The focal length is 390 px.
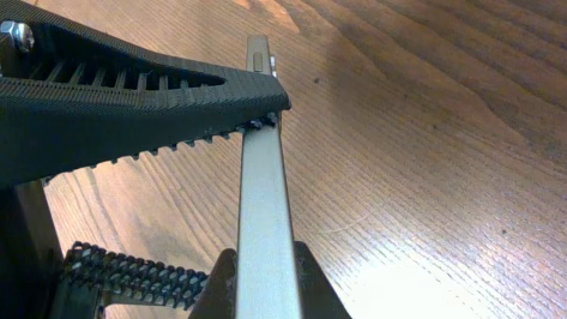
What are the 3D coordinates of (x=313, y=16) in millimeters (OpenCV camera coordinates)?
(21, -103, 275)

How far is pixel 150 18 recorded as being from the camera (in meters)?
0.390

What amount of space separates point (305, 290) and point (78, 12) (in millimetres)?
546

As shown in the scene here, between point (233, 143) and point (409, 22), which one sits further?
point (233, 143)

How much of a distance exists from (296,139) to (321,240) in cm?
6.9

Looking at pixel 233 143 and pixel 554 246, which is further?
pixel 233 143

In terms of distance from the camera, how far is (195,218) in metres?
0.314

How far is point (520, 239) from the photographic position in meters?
0.194

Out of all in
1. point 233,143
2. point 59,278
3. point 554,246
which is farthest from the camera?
point 233,143

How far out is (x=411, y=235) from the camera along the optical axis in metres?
0.221

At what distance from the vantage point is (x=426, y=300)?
21.3cm

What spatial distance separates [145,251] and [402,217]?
0.749 feet

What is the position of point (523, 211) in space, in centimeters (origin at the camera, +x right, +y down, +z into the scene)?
(11.3, 2.4, 19.5)

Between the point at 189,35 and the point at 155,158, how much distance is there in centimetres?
11.9

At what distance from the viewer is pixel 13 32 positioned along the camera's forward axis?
8.2 centimetres

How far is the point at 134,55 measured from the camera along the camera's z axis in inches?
3.61

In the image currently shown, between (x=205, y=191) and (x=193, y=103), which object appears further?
(x=205, y=191)

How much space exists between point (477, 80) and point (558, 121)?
4.1 centimetres

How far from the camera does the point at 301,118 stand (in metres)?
0.270

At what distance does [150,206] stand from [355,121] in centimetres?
20.5

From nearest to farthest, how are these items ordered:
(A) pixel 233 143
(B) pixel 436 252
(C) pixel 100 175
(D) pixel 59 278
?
(D) pixel 59 278 → (B) pixel 436 252 → (A) pixel 233 143 → (C) pixel 100 175

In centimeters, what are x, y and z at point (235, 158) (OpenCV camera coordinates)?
(-3.7, -0.1, 29.8)

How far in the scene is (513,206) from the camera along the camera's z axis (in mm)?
197
